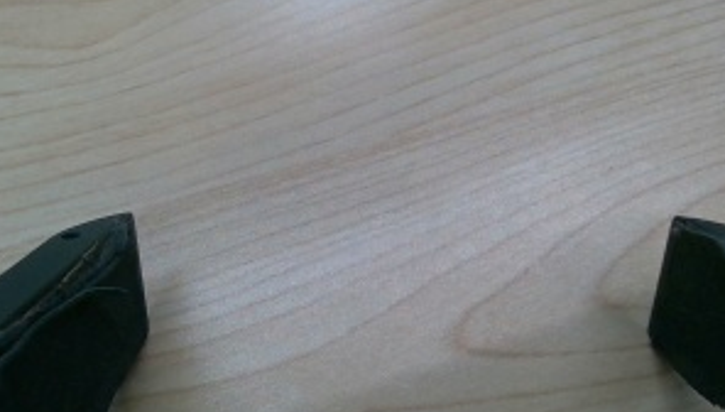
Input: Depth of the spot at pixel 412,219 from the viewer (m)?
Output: 0.107 metres.
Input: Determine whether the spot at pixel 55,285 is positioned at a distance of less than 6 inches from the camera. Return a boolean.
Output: True
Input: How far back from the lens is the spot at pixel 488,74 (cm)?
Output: 12.4 centimetres.
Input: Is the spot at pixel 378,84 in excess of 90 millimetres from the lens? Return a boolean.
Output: True
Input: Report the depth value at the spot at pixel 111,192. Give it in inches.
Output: 4.2 inches.
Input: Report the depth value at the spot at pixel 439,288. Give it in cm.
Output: 10.1 centimetres.
